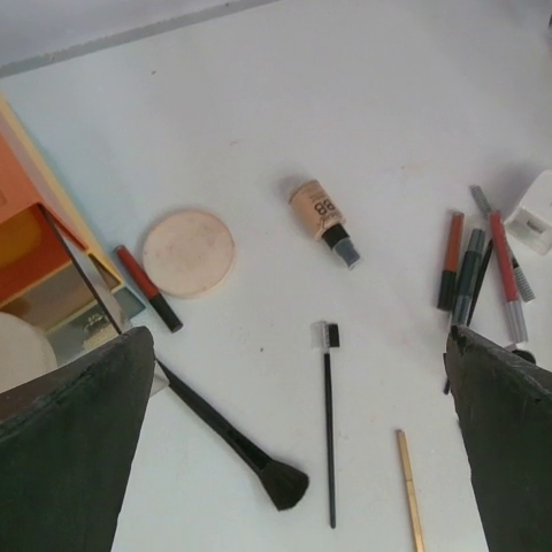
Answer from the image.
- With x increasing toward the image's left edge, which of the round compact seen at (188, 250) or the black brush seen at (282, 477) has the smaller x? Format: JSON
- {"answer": "the black brush"}
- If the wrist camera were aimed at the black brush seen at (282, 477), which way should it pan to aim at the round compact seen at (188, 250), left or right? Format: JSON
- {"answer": "left"}
